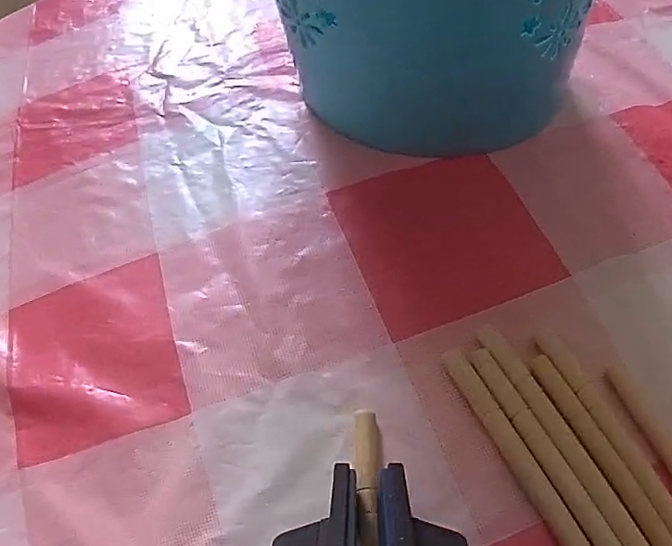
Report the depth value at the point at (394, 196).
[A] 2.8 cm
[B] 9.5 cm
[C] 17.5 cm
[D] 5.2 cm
C

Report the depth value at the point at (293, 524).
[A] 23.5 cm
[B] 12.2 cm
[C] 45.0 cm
B

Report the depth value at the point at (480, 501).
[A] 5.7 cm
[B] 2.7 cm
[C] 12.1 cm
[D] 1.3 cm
C

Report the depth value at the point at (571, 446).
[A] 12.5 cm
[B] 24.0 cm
A

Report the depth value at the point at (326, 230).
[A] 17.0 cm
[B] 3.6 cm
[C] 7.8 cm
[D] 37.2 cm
A

